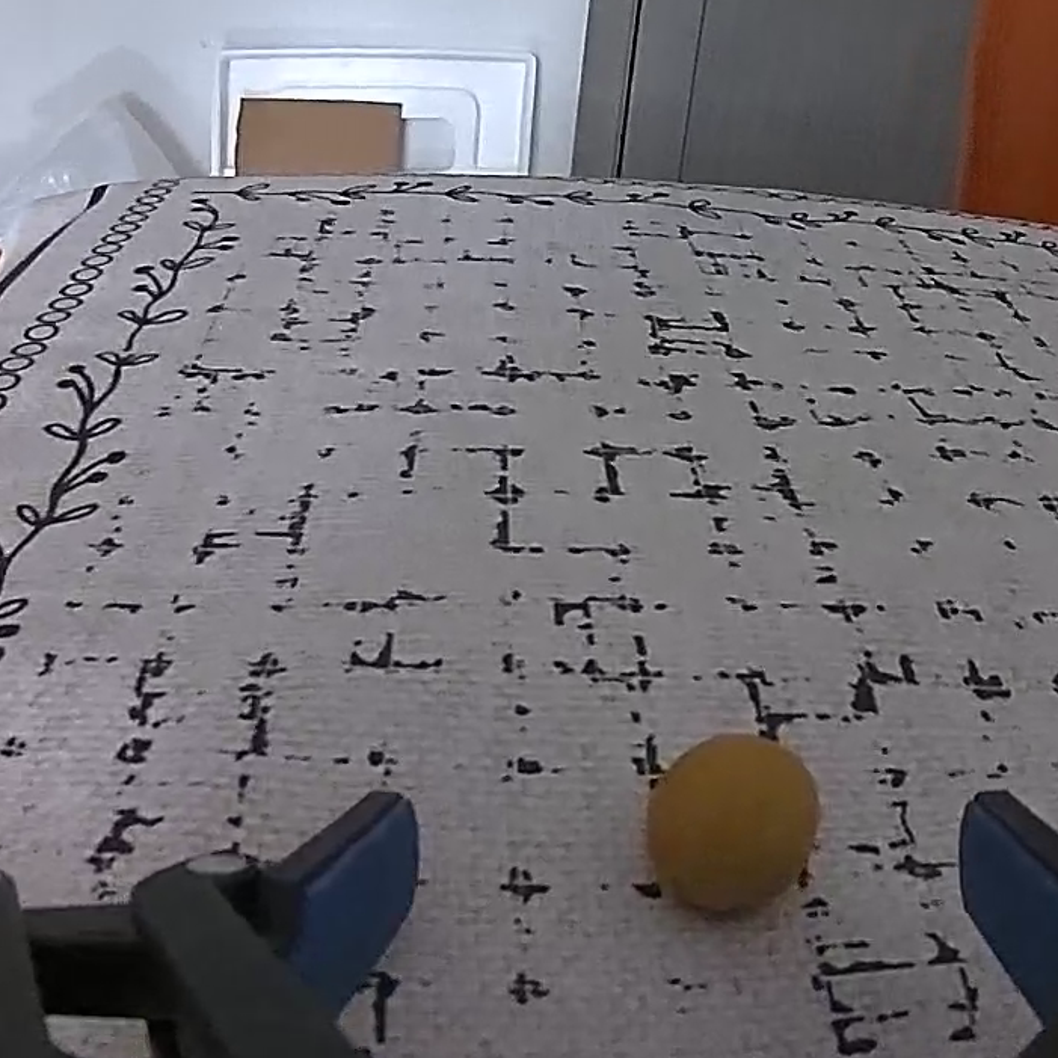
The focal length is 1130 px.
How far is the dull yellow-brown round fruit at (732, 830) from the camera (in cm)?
17.1
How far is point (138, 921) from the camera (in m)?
0.084
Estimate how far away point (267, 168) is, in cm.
146.4
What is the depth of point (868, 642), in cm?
22.0
